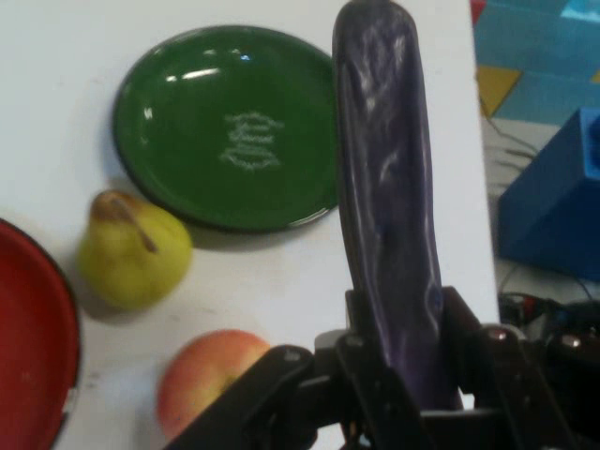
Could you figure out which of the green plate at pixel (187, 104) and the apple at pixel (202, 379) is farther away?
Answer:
the green plate
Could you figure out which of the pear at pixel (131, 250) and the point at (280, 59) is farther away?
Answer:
the point at (280, 59)
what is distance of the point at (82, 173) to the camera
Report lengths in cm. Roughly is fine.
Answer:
47cm
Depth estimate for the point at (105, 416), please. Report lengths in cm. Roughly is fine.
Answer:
38cm
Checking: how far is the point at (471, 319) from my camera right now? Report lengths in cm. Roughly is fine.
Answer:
15cm
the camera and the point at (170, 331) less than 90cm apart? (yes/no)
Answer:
yes
